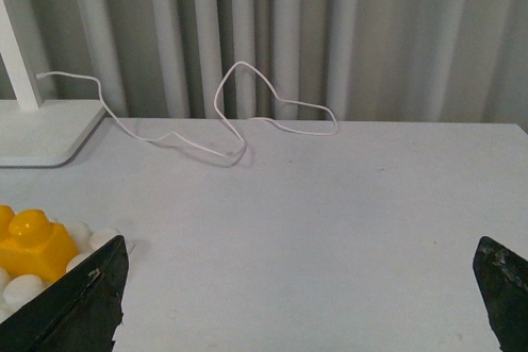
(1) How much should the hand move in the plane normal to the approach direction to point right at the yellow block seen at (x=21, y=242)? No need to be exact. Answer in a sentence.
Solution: The sideways and vertical offset from the gripper's axis to the yellow block seen at (x=21, y=242) is 181 mm to the left and 141 mm down.
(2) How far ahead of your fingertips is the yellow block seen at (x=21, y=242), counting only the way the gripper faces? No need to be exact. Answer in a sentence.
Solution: Depth-wise, along the approach, the yellow block seen at (x=21, y=242) lies in front of the fingers by 156 mm.
